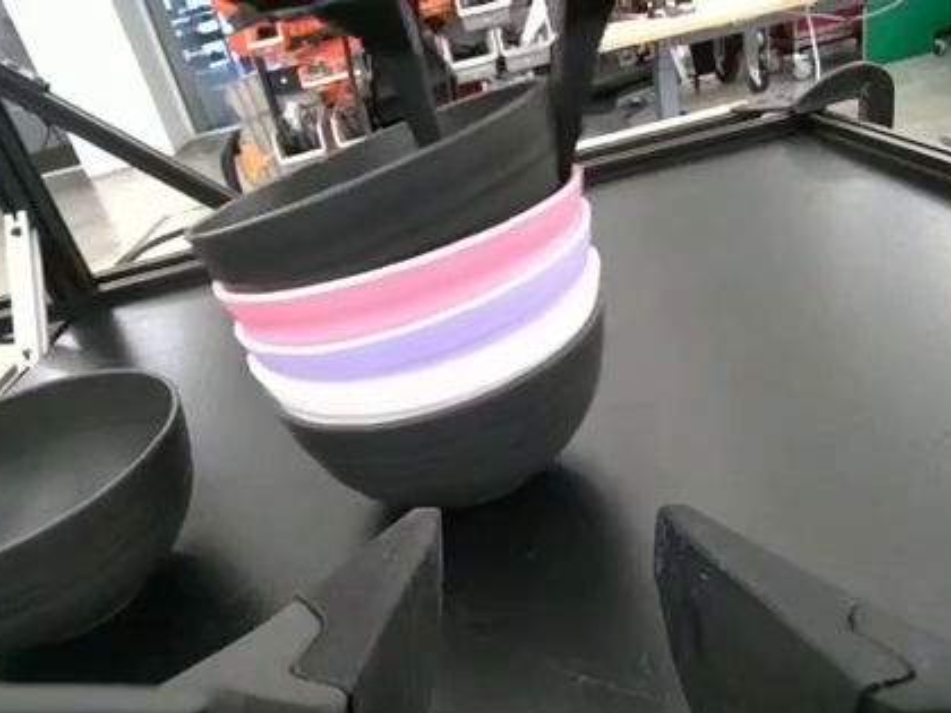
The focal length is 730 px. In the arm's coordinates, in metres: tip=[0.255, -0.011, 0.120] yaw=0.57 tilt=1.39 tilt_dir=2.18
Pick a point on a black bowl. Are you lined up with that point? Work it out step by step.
Black bowl: at (386, 182)
Spot straight below the gripper: below the picture
Gap right in the picture ≈ -0.034 m
Gap up in the picture ≈ 0.138 m
Picture right, in the arm's axes = (cos(yaw), sin(yaw)) = (cos(0.57), sin(0.57)) = (0.842, 0.540)
Picture up, in the arm's axes = (-sin(yaw), cos(yaw)) = (-0.540, 0.842)
Move = gap right × picture right + gap up × picture up = -0.034 × (0.842, 0.540) + 0.138 × (-0.540, 0.842) = (-0.103, 0.098) m
Goal = tip + move = (0.255, -0.011) + (-0.103, 0.098) = (0.152, 0.087) m
Distance to move = √((-0.103)² + 0.098²) = 0.142 m
Lined up (within 0.02 m)? 0.142 ≥ 0.02, so no
